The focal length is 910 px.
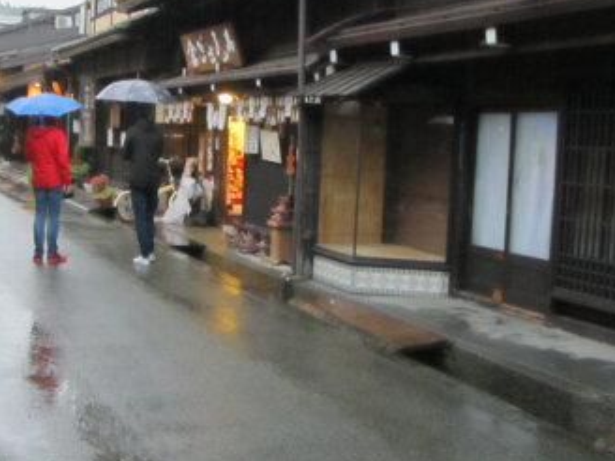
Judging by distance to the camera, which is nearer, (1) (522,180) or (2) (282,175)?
(1) (522,180)

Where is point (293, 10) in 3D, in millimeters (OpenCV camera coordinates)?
(-247, -3799, 15695)

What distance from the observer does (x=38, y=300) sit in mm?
11028

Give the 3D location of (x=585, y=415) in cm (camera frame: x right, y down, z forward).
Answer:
(226, 150, 759)

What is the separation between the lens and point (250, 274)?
1415cm

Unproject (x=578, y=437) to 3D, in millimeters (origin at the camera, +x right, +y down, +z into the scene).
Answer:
(2105, 1612, 7255)

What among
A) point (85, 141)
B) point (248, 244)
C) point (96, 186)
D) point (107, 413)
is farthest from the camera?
point (85, 141)

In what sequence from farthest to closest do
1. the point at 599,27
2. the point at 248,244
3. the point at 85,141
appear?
the point at 85,141 → the point at 248,244 → the point at 599,27

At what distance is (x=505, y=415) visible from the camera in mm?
7662

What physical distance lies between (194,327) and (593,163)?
463cm

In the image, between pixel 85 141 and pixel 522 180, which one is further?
pixel 85 141

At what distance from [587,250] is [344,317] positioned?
2838 millimetres

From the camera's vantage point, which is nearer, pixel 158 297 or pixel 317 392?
pixel 317 392

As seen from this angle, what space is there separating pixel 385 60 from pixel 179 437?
6624 mm

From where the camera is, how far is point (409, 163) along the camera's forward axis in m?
13.5

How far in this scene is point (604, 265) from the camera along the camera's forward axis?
31.3 ft

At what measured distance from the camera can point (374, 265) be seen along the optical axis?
1209cm

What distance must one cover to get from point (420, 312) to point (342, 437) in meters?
4.35

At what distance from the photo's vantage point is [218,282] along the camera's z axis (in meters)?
13.5

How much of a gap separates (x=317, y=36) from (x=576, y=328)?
5.42 meters

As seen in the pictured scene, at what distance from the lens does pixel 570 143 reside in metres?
9.90

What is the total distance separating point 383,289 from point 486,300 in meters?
1.34

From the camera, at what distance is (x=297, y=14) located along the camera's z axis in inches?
614
